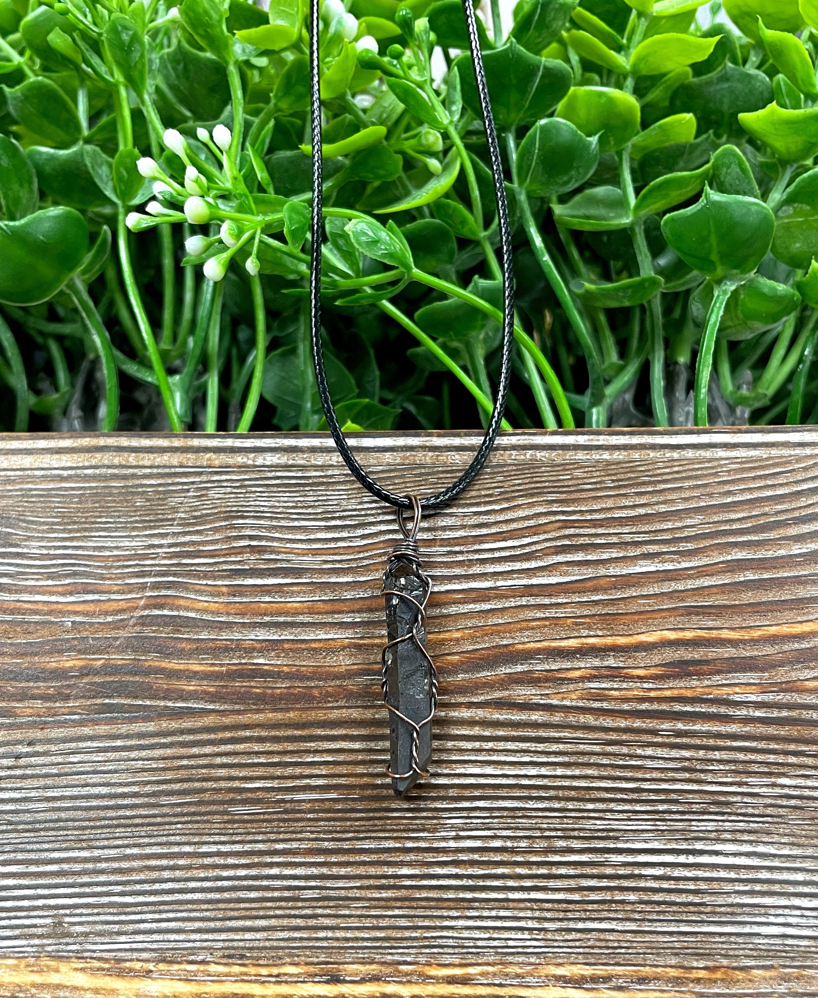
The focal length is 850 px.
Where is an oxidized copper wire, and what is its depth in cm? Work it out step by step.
Position in the image: (413, 634)
Endpoints: (411, 496), (411, 776)
Span in the image = 776 − 496 = 280 px
Real span ≈ 5.0 cm
Depth = focal length × real span ÷ span in the image = 850 × 5.0 ÷ 280 = 15.2 cm
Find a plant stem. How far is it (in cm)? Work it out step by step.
Position in the image: (655, 300)
Endpoints: (640, 19), (664, 423)
Span in the image = √((664 − 640)² + (423 − 19)²) = 405 px
Real span ≈ 8.2 cm
Depth = focal length × real span ÷ span in the image = 850 × 8.2 ÷ 405 = 17.2 cm
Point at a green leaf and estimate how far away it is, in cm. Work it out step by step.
Position in the image: (515, 85)
Endpoints: (460, 81), (569, 88)
Span in the image = √((569 − 460)² + (88 − 81)²) = 109 px
Real span ≈ 2.2 cm
Depth = focal length × real span ÷ span in the image = 850 × 2.2 ÷ 109 = 17.2 cm
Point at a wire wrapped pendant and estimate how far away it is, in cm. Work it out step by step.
Position in the image: (407, 661)
Endpoints: (407, 790), (411, 496)
Span in the image = √((411 − 407)² + (790 − 496)²) = 294 px
Real span ≈ 5.0 cm
Depth = focal length × real span ÷ span in the image = 850 × 5.0 ÷ 294 = 14.5 cm
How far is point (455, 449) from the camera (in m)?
0.157
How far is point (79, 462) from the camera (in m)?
0.160
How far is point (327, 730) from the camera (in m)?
0.147
